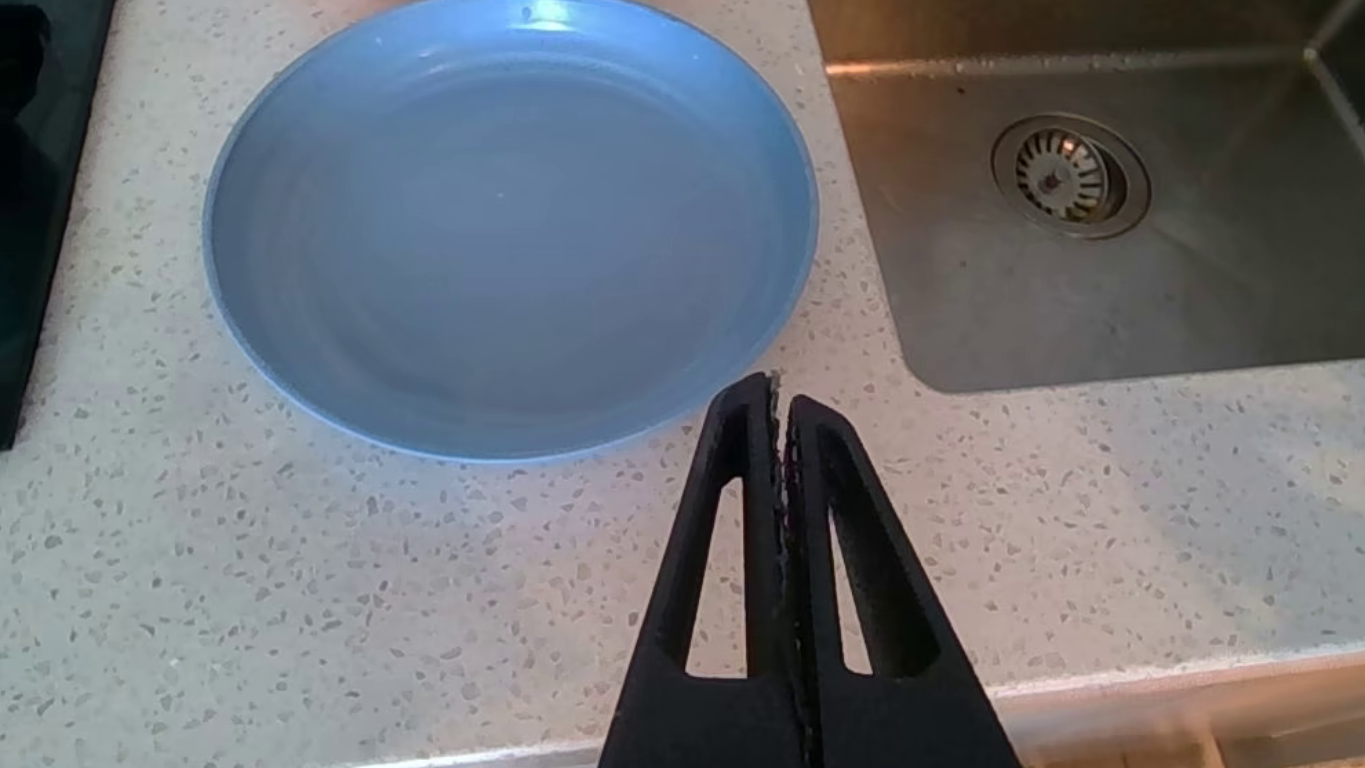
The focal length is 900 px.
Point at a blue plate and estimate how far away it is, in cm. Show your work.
Position in the image: (510, 215)
Edges: (201, 225), (816, 225)
Apparent size = 816 - 201 = 615 px
Real size ≈ 19.1 cm
Depth = focal length * real size / apparent size = 900 * 19.1 / 615 = 28.0 cm
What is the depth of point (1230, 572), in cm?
27.4
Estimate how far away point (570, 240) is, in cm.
30.5
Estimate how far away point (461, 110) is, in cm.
32.6
